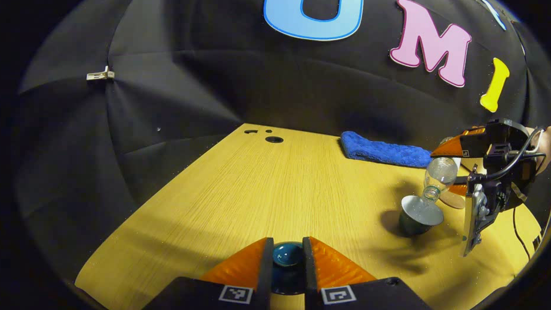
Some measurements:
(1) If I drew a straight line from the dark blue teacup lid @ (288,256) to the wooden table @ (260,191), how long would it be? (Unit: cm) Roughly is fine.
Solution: A straight line from the dark blue teacup lid @ (288,256) to the wooden table @ (260,191) would be 20 cm long.
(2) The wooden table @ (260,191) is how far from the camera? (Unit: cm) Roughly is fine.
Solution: Looking through the camera, the wooden table @ (260,191) is about 31 cm away.
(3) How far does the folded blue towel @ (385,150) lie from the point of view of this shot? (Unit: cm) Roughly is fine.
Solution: The folded blue towel @ (385,150) is at a depth of 53 cm.
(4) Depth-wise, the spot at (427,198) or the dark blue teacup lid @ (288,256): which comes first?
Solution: Looking at the spot at (427,198) and the dark blue teacup lid @ (288,256), the camera sits closer to the dark blue teacup lid @ (288,256).
